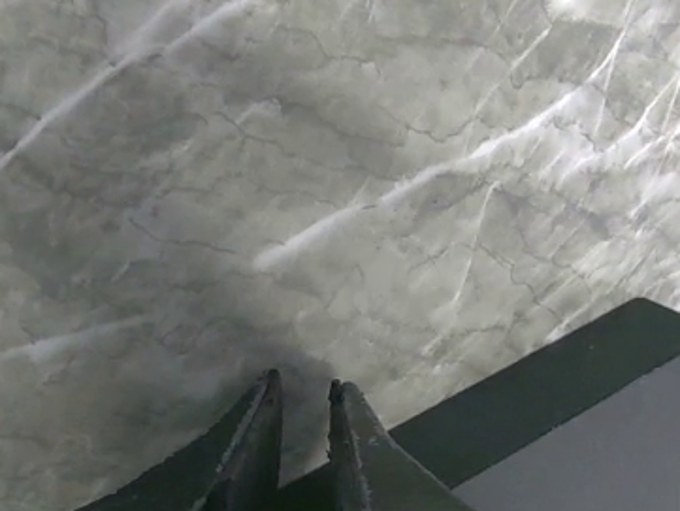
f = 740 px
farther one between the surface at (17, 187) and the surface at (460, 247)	The surface at (460, 247).
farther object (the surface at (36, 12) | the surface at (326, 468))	The surface at (326, 468).
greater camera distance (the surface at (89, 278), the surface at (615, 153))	The surface at (615, 153).
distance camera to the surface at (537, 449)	0.159 m.
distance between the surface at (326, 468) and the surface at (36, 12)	0.107 m.
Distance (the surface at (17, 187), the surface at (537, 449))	0.116 m.
